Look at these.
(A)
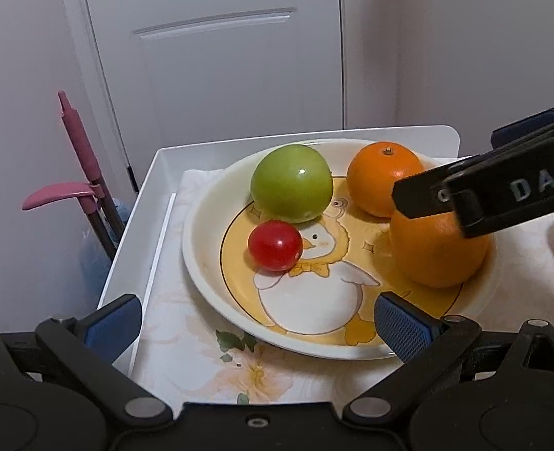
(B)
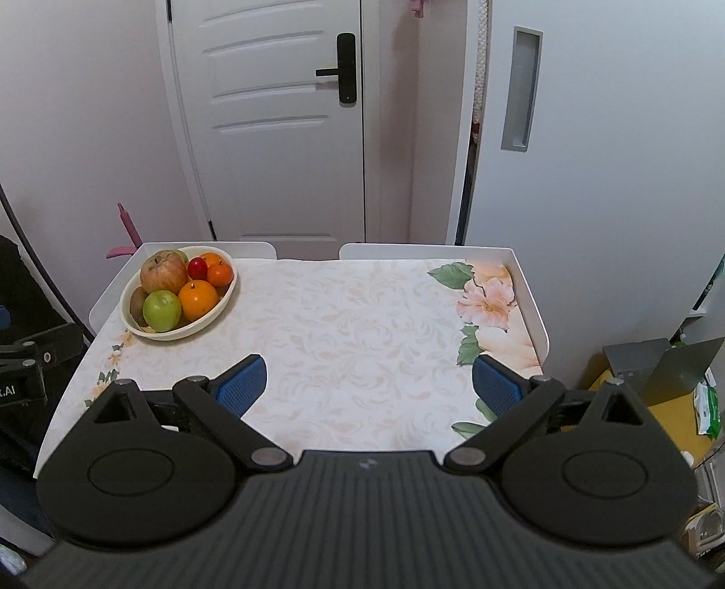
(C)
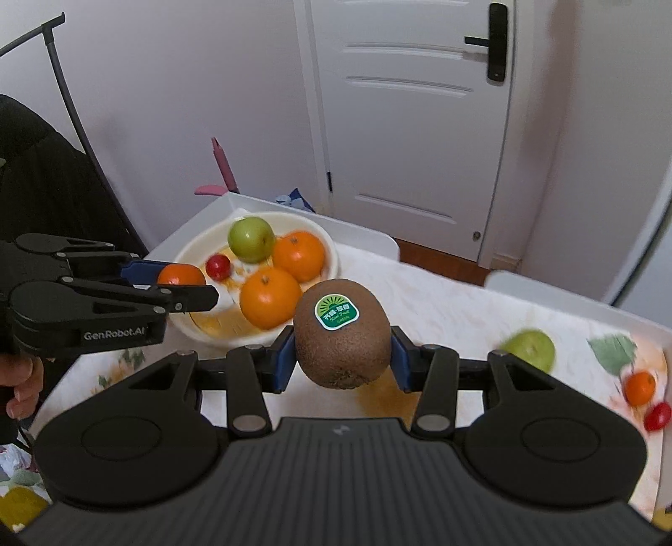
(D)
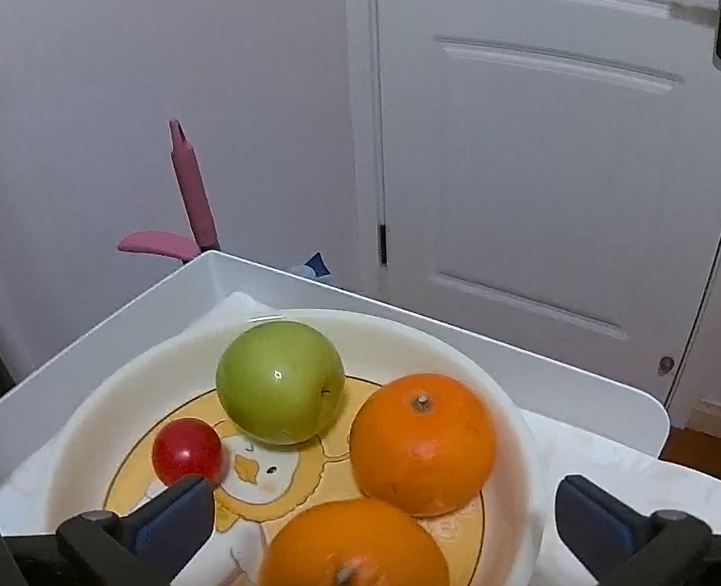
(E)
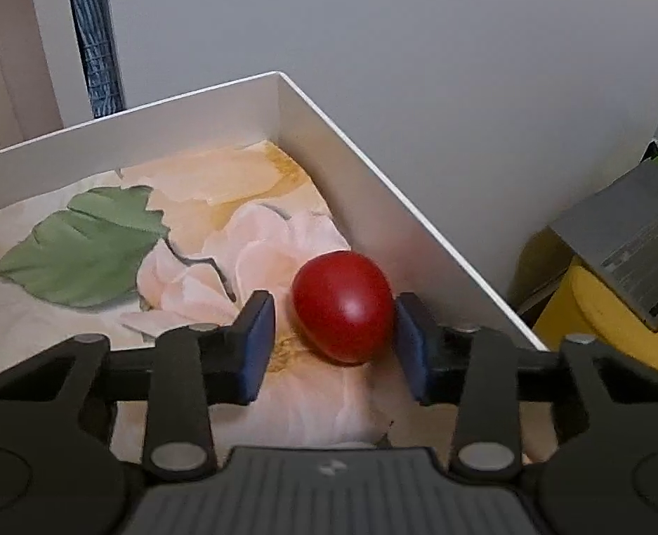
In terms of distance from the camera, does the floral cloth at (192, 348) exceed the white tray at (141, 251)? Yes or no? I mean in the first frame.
No

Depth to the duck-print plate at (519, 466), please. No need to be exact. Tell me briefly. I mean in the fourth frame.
Roughly 204mm.

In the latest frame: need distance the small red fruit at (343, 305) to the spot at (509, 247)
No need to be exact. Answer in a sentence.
I get 608mm.

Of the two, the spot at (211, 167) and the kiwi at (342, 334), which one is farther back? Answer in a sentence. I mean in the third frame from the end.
The spot at (211, 167) is the more distant one.

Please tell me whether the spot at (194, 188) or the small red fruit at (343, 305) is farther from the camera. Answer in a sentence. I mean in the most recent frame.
My answer is the spot at (194, 188).

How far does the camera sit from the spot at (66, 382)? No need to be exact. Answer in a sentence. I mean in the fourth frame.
That's 259mm.

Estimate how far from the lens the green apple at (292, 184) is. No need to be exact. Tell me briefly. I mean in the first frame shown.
About 240mm.

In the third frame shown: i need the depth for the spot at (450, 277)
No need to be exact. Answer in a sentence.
It's 1328mm away.

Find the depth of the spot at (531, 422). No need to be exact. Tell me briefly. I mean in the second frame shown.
About 66mm from the camera.

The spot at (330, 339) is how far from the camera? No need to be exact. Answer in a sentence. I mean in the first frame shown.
I'd estimate 193mm.

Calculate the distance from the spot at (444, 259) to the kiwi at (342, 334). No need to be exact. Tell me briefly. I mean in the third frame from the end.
approx 1373mm

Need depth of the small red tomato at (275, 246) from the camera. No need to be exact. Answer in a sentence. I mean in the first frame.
The depth is 221mm.

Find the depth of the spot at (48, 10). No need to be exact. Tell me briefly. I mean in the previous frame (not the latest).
About 596mm.

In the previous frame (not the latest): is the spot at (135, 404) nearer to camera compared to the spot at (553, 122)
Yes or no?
Yes

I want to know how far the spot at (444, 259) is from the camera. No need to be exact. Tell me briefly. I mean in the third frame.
About 1404mm.

